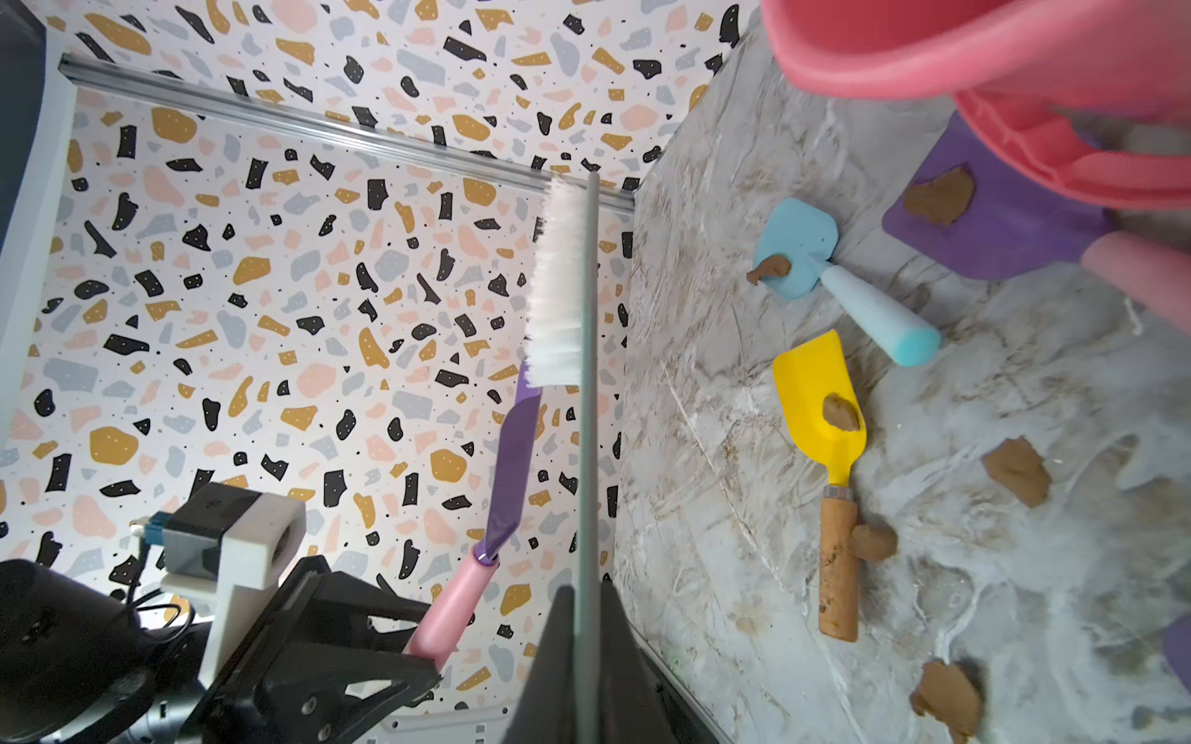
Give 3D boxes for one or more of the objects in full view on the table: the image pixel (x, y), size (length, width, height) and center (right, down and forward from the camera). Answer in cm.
yellow shovel with wooden handle: [824, 418]; [18.6, 5.0, 3.1]; [16.2, 6.9, 30.5] cm
light blue shovel: [806, 235]; [19.0, 6.2, 3.1]; [17.5, -6.0, 31.9] cm

